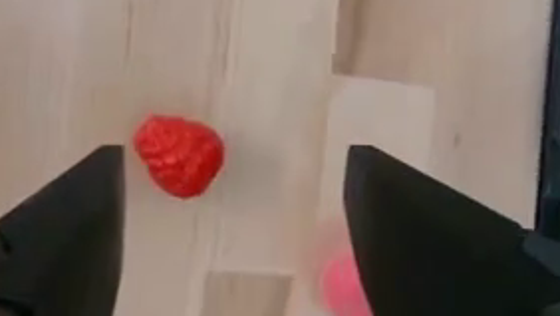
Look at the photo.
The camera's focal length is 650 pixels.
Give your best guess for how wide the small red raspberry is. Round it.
The estimated width of the small red raspberry is 1 inch.
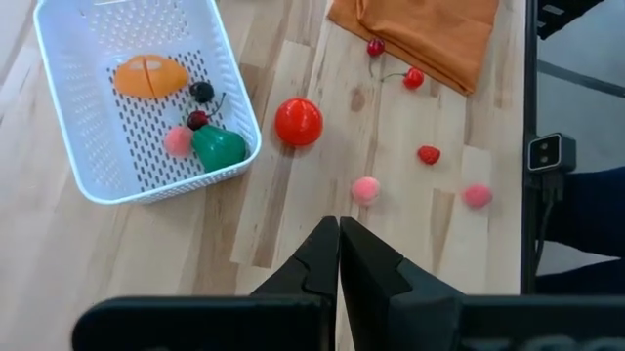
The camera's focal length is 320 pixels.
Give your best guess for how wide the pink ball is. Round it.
The estimated width of the pink ball is 1 inch.
